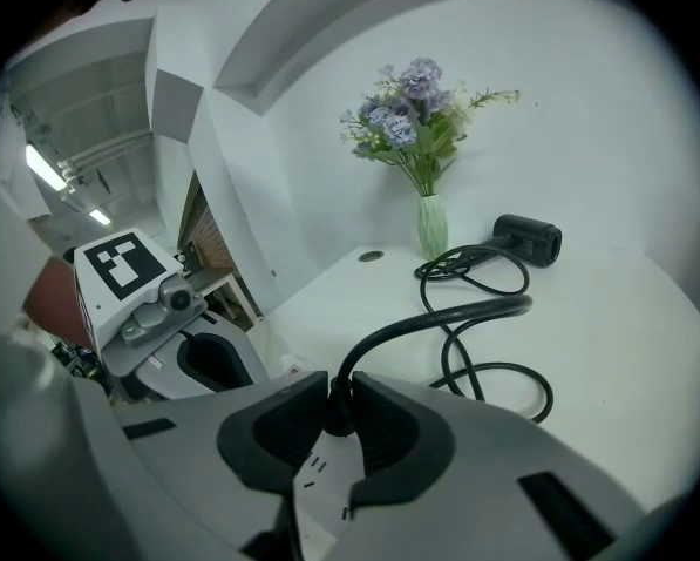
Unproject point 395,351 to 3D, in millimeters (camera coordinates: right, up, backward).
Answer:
(52, -80, -189)

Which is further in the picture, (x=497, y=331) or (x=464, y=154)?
(x=464, y=154)

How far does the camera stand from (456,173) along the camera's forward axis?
1.085 feet

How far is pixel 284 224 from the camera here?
65.8cm

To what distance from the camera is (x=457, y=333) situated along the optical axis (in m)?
0.17

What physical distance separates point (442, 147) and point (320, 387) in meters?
0.36

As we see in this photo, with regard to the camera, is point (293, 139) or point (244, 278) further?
point (244, 278)

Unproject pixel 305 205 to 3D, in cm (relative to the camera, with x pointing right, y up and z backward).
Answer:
(-17.0, 28.7, -64.0)

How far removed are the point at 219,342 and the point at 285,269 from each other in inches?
23.02

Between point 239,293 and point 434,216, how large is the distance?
4.463 feet

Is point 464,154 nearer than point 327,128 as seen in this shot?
Yes

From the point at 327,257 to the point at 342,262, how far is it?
0.23 m

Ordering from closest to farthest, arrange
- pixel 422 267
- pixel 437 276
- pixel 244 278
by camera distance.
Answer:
1. pixel 437 276
2. pixel 422 267
3. pixel 244 278

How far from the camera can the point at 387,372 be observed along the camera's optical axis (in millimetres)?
167

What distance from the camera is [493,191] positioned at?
1.020 feet

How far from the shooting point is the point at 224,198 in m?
0.59

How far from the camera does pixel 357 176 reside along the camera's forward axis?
0.47m

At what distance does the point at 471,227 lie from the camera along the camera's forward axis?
14.66 inches

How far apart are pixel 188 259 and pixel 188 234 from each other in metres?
0.47

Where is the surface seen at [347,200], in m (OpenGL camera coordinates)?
(-0.007, 0.254, -0.532)

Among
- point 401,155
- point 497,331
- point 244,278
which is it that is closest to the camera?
point 497,331

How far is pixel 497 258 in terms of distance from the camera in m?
0.29

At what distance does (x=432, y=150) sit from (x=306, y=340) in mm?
351
